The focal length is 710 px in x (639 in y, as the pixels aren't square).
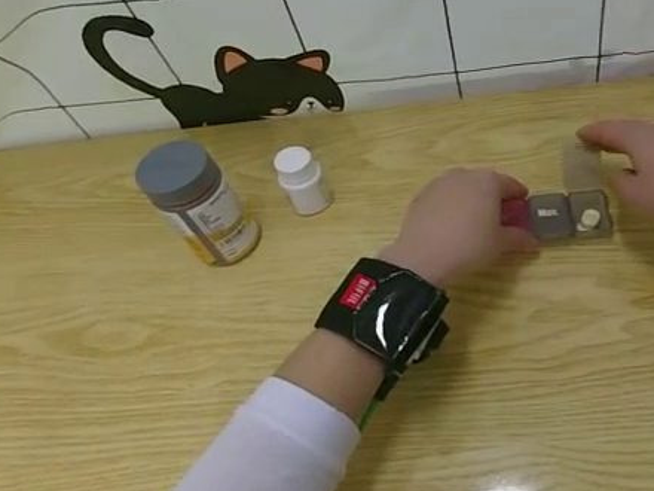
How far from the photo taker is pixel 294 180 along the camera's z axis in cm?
53.9

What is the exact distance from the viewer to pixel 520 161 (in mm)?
546

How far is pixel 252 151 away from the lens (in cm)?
64.5

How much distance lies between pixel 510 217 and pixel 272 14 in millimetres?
251

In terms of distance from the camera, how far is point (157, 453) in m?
0.493

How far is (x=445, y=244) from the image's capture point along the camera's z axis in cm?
41.7

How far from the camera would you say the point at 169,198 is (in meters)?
0.489

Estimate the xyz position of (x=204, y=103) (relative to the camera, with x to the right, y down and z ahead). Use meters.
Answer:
(-0.109, -0.142, 0.638)

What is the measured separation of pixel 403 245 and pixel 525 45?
0.790 ft

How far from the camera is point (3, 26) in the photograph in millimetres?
532

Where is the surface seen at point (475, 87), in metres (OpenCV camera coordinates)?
(0.128, -0.152, 0.593)

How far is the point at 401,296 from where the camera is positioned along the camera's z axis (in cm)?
40.4

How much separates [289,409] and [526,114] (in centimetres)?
34.7

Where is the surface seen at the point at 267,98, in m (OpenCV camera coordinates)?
(-0.053, -0.144, 0.626)

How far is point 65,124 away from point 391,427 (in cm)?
45.1

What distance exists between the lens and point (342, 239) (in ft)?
1.836
